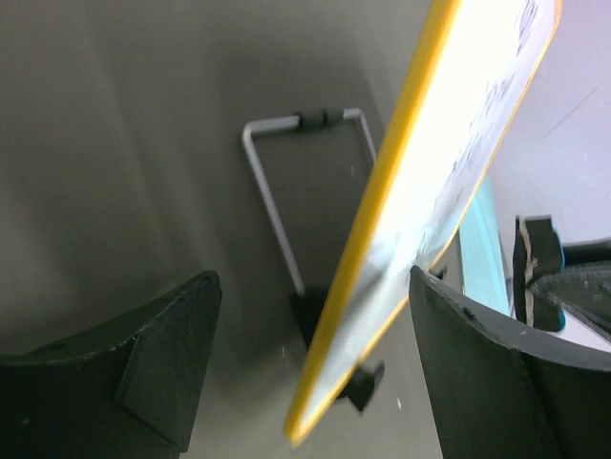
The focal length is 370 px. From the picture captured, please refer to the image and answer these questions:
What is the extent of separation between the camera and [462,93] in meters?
0.122

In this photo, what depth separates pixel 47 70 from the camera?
0.130m

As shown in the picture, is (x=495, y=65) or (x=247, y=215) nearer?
(x=495, y=65)

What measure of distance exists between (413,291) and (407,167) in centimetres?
5.5

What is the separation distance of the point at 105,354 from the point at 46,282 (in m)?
0.068

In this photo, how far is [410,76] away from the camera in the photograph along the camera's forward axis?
0.092 meters

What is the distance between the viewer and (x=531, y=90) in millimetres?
669

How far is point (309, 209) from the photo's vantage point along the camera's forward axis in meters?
0.239

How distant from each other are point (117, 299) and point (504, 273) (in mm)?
712

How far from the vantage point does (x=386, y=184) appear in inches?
3.90

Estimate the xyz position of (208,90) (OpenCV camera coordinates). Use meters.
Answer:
(-0.052, -0.071, 0.189)

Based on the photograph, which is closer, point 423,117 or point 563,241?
point 423,117

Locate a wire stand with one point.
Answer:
[277, 191]

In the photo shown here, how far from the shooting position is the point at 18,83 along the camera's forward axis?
0.400 ft

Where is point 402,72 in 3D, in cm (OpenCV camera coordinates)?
(10.9, -18.8, 44.1)

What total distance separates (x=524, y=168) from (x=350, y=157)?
22.30 inches

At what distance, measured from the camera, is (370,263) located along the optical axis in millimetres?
120

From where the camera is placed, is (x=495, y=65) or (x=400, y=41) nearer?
(x=495, y=65)
